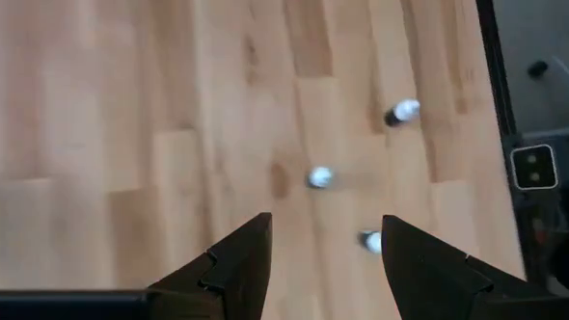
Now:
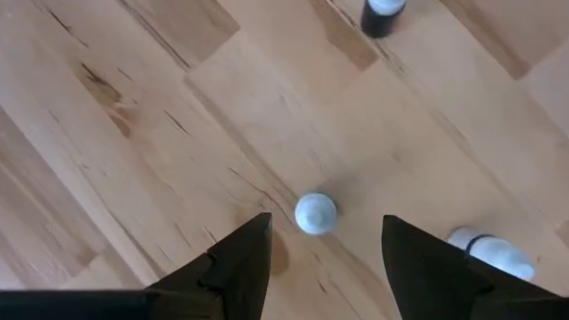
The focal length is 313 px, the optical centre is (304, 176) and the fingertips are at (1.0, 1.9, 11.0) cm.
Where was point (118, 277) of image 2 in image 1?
[194, 146]
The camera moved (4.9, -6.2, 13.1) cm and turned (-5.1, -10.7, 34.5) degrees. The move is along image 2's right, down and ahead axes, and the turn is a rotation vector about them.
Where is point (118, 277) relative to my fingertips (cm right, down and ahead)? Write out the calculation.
In image 1: (194, 146)
Lens distortion: small
With the camera's turn undone = (194, 146) rotated by (5.1, 10.7, -34.5) degrees = (247, 170)
Parallax in x = 247 − 118 = 129 px
Pixels from centre = 247 − 304 = -57 px
Depth = (focal length × move right − pixels from centre × move ahead) / parallax = (313 × 4.9 − (-57) × 13.1) / 129 = (1533.7 − (-746.7)) / 129 = 2280.4 / 129 = 17.7 cm
Right of the camera = (x − centre x) × depth / focal length = (118 − 304) × 17.7 / 313 = -10.5 cm
Down from the camera = (y − centre y) × depth / focal length = (277 − 176) × 17.7 / 313 = 5.7 cm
From the fingertips = (right, down, depth) − fingertips = (-10.5, 5.7, 17.7) − (1.0, 1.9, 11.0) = (-11.5, 3.8, 6.7) cm
Would the fingertips close on that exact spot? no
